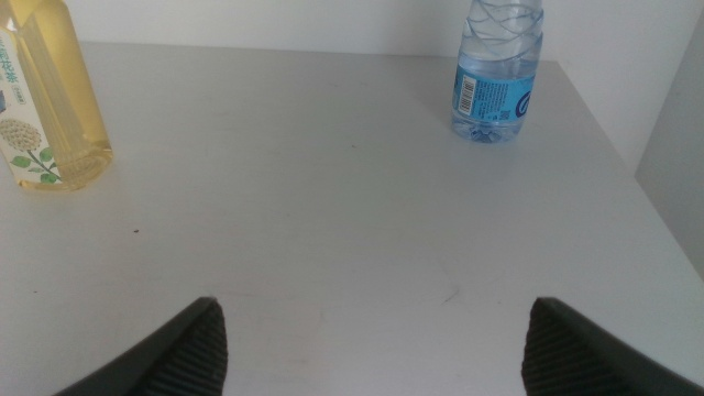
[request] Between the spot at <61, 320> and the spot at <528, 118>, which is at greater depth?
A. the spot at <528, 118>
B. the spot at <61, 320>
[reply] A
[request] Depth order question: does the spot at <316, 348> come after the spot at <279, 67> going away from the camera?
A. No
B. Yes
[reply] A
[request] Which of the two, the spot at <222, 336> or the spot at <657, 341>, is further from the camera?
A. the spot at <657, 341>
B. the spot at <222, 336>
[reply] A
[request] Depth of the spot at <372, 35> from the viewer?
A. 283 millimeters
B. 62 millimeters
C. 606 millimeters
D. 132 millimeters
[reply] C
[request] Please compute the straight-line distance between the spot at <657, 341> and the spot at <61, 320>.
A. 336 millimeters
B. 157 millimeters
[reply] A
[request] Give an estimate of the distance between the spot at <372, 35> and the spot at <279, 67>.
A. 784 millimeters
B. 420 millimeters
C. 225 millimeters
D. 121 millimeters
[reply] D
